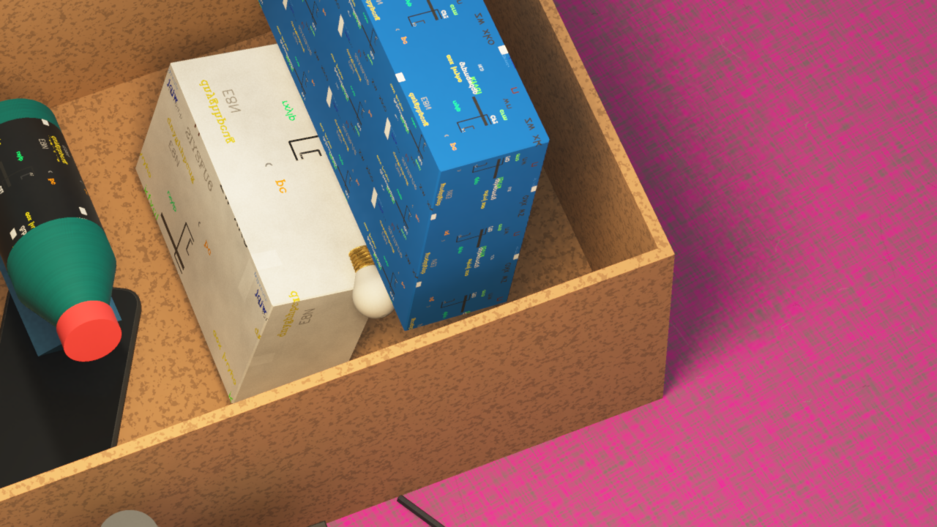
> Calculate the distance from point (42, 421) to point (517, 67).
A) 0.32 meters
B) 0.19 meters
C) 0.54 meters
A)
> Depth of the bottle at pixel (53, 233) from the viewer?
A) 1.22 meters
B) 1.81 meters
B)
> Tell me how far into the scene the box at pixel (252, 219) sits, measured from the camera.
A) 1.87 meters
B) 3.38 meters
A)
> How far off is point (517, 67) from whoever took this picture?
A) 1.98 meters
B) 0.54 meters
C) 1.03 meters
A)
